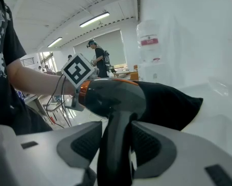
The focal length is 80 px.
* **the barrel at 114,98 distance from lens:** 11 centimeters
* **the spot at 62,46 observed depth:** 411 centimeters
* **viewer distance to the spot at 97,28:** 334 centimeters
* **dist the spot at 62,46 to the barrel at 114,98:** 633 centimeters
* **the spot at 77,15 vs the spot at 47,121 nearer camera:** The spot at 47,121
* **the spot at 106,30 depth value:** 333 centimeters
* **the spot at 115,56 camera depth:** 395 centimeters
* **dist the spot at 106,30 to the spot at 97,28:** 58 centimeters
